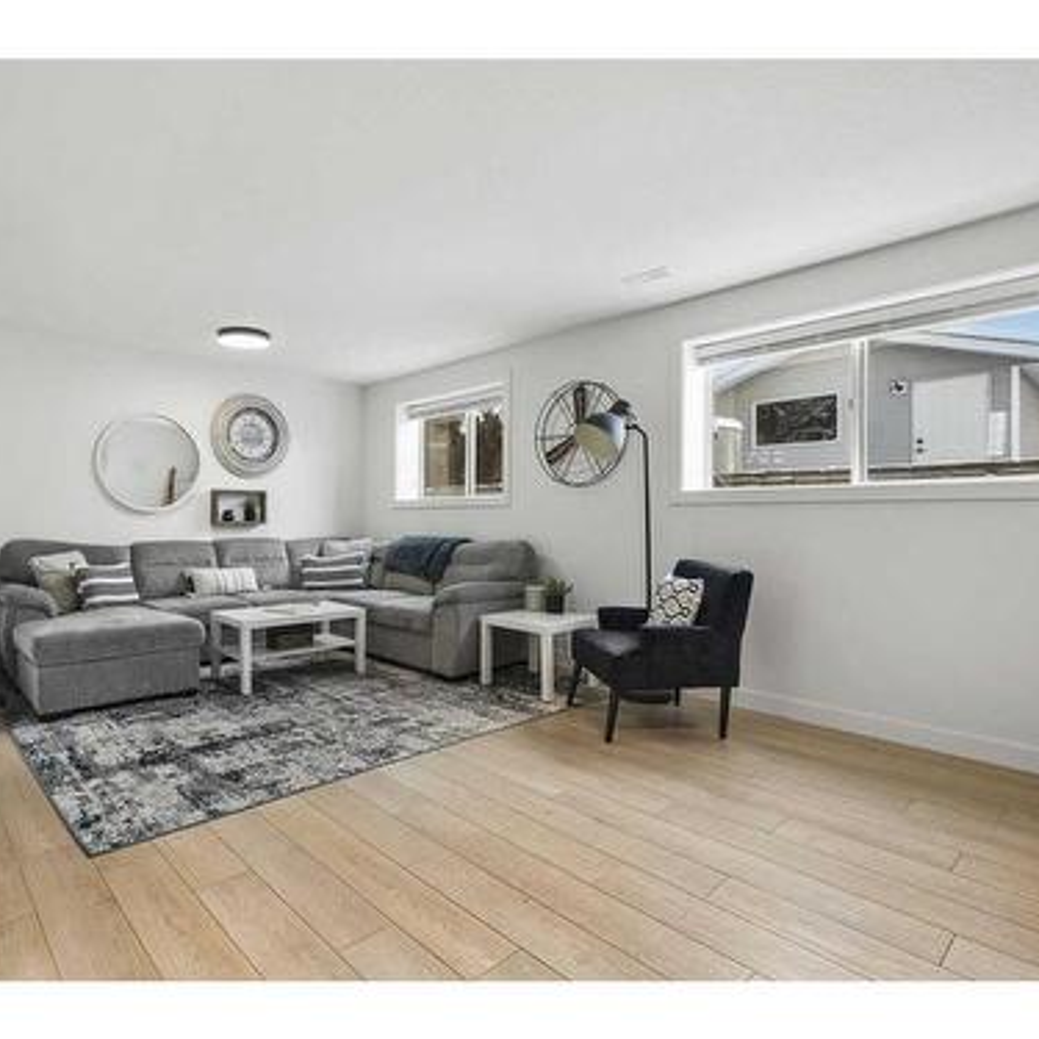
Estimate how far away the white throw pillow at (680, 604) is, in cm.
334.0
